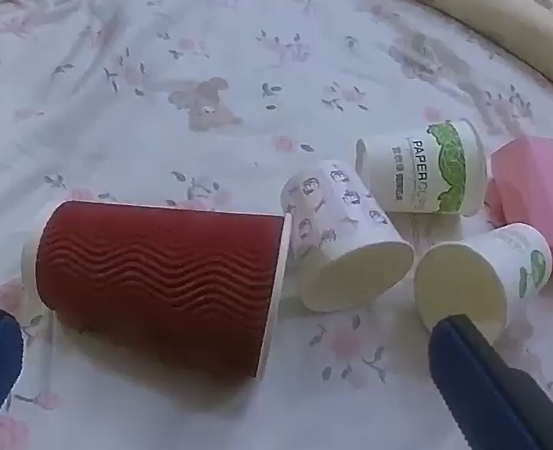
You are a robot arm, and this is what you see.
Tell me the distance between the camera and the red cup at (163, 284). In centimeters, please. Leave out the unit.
20.9

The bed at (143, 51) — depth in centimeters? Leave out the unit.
39.8

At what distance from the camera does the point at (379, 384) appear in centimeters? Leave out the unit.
27.0

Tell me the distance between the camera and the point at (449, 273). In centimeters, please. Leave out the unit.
27.3

